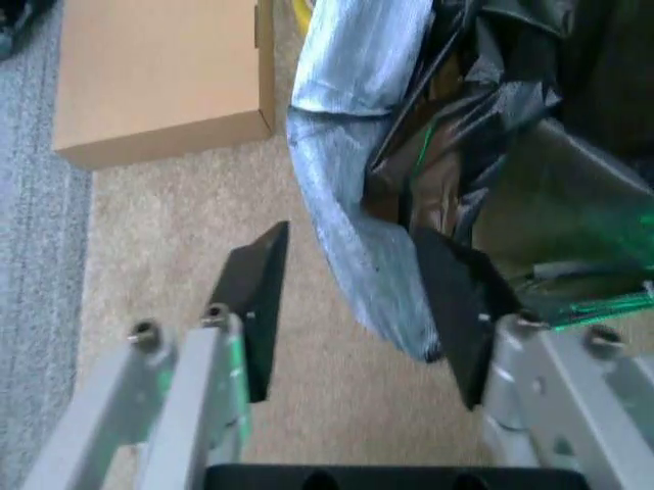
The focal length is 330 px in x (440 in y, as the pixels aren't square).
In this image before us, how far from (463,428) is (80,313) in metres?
0.502

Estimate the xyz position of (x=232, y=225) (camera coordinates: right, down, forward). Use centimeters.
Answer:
(-12.4, -2.2, 43.9)

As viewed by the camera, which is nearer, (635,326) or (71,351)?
(635,326)

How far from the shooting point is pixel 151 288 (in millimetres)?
439

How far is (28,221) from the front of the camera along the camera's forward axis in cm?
49.1

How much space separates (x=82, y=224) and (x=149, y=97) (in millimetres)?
181

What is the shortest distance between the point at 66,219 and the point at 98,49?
189 mm

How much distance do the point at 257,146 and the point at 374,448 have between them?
32.2cm

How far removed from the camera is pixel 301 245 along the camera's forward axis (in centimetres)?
42.3

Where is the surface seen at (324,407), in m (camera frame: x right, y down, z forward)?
(-0.002, 0.141, 0.389)

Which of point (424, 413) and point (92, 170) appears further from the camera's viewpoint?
point (92, 170)

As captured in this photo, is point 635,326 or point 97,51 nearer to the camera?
point 635,326

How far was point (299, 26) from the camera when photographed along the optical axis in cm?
48.0

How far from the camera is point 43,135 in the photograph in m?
0.517

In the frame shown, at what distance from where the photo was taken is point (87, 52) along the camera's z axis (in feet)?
1.489

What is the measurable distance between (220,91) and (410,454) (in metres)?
0.393

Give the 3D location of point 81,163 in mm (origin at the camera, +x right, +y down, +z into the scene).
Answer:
(-349, -89, 467)

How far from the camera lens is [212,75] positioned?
0.417 m

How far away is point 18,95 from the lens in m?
0.540

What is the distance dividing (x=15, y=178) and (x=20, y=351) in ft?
0.674

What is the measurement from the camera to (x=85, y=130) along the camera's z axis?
0.433 meters
